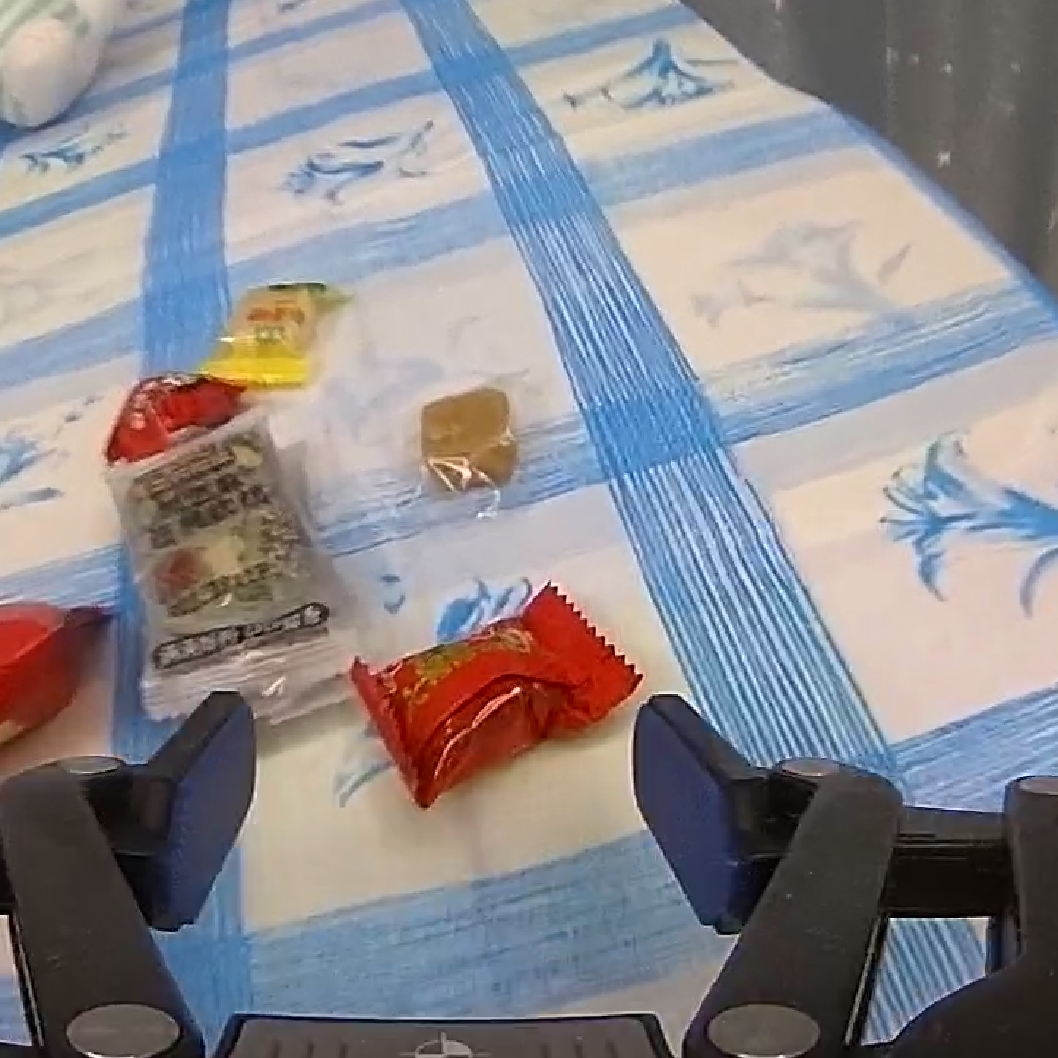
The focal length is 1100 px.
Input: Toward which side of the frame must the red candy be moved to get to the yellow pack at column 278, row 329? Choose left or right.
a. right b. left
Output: b. left
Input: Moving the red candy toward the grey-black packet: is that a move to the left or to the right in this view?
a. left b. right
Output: a. left
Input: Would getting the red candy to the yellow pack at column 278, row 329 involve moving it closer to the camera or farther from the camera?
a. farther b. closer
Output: a. farther
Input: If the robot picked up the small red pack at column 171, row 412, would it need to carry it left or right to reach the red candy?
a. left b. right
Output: b. right
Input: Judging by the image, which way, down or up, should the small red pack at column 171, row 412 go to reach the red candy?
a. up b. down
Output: b. down
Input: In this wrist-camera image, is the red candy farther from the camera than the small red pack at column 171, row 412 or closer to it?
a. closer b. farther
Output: a. closer
